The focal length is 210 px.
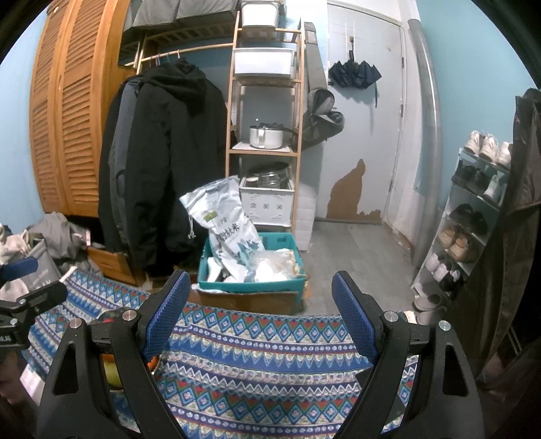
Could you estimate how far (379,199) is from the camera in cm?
169.8

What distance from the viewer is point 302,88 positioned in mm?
712

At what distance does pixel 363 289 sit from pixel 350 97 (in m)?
1.385

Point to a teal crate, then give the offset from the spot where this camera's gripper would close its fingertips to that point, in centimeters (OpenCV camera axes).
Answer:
(250,287), offset (-3.6, 18.3, 51.0)

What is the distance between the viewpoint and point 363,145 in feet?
4.894

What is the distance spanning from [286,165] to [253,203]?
10.57 inches

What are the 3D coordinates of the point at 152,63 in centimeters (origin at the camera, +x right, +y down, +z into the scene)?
(-52.0, -74.2, 68.7)

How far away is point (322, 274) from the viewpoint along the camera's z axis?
1.198 meters

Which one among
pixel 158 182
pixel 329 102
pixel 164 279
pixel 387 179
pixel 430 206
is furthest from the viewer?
pixel 387 179

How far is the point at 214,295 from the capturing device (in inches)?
25.47

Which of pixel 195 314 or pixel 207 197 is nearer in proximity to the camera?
pixel 195 314

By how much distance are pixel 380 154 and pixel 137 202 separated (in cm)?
175.9

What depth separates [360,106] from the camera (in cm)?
134.6

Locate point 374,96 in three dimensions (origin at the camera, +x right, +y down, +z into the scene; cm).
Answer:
(91.0, -98.2, 129.1)

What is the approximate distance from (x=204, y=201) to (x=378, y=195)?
162.4 centimetres

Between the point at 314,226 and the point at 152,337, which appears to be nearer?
the point at 152,337

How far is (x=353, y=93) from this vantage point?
51.21 inches

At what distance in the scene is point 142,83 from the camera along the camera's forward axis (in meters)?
0.564
